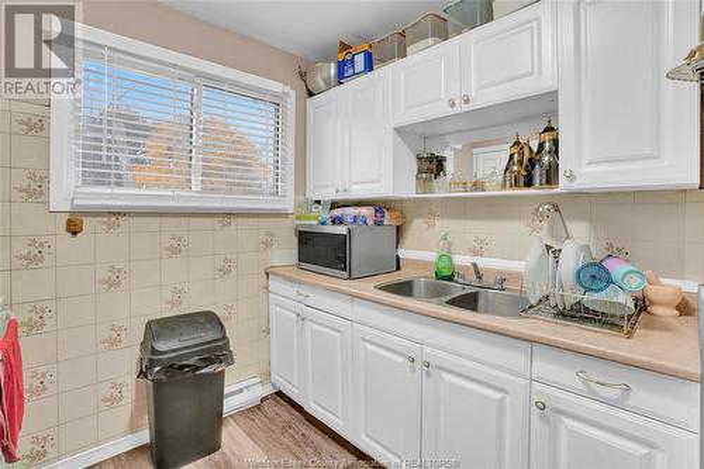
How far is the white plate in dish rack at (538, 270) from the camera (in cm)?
133.7
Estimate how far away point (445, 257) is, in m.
1.895
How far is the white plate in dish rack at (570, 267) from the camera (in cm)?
123.0
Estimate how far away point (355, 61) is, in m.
2.121
